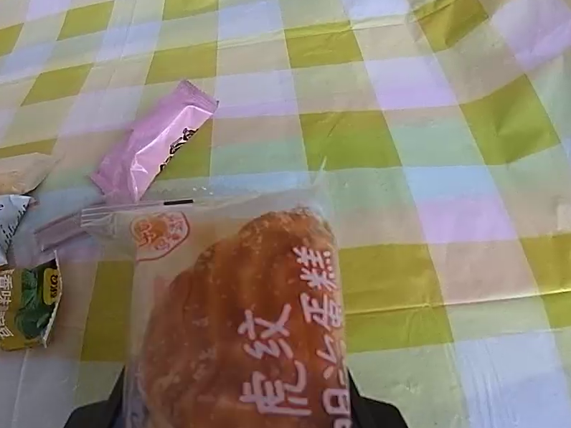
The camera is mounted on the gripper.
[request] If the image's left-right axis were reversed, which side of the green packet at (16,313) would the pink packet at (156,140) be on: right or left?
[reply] left
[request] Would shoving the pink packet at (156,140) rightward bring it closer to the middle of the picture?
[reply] yes
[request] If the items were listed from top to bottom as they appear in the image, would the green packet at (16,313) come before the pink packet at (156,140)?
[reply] no
